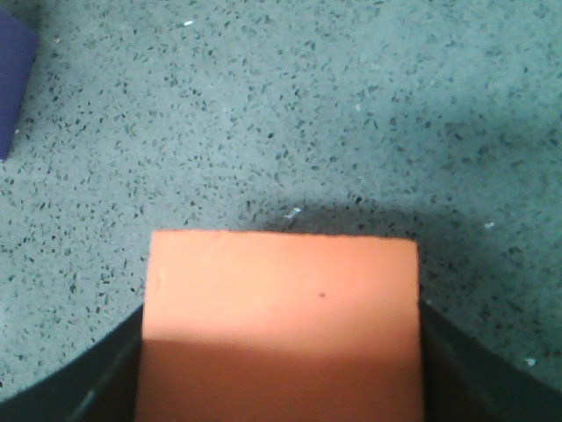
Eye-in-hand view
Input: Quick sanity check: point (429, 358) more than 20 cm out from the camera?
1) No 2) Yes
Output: 1
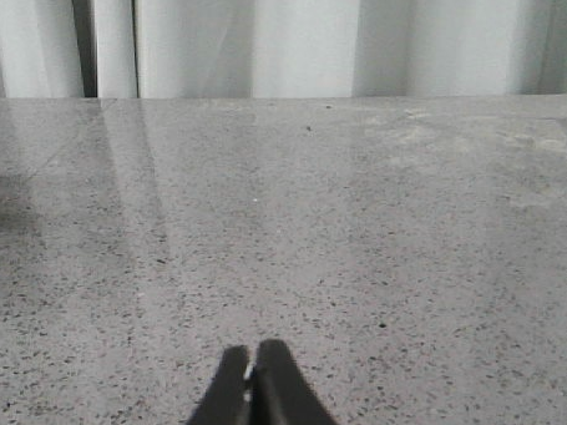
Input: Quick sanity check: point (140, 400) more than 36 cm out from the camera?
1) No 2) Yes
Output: 1
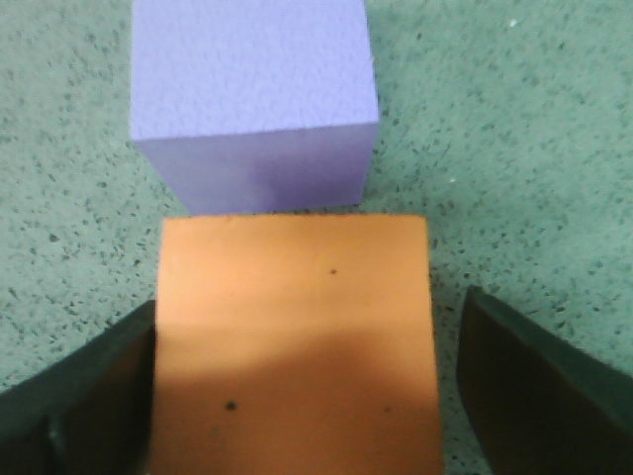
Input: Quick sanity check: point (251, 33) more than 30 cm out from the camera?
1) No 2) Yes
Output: 1
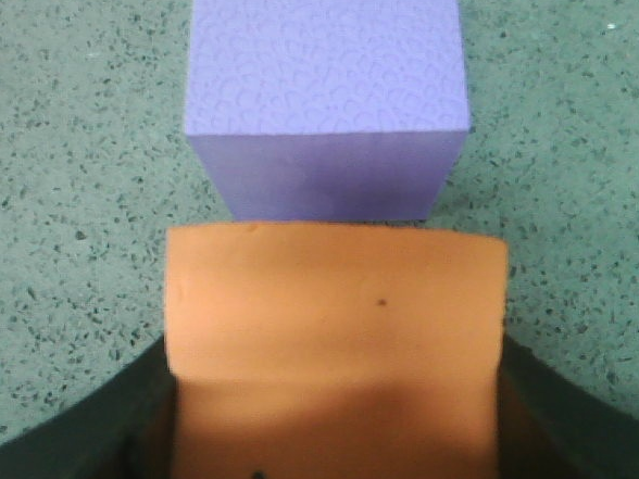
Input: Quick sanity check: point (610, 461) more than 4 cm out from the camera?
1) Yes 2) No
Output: 1
